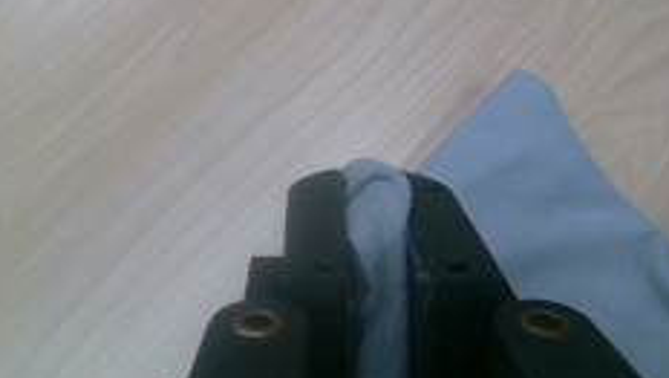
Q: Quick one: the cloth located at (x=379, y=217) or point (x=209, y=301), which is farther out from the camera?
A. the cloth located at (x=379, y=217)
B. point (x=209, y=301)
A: B
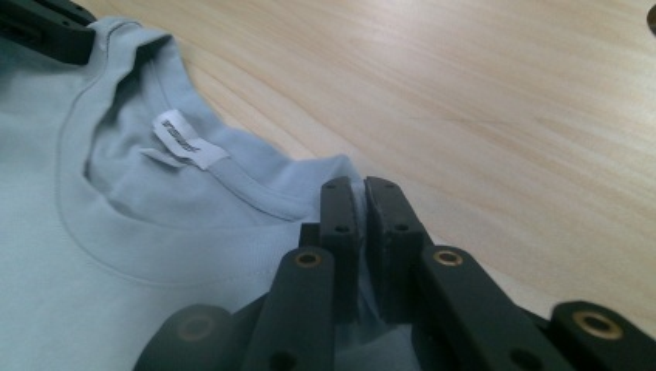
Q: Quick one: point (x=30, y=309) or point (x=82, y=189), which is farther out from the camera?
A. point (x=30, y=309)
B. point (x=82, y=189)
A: B
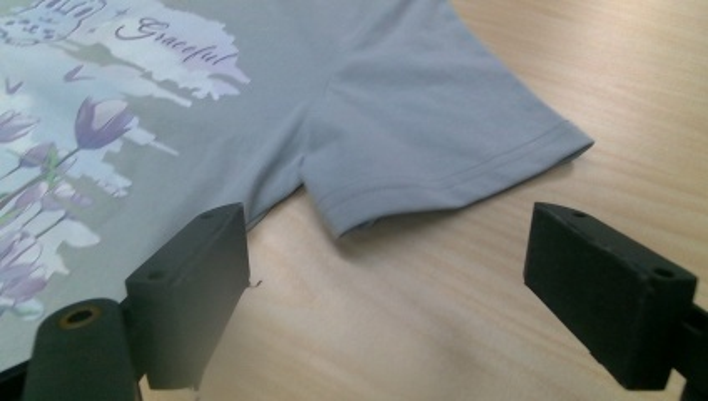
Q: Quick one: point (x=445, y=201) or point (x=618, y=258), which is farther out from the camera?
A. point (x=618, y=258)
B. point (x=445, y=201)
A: B
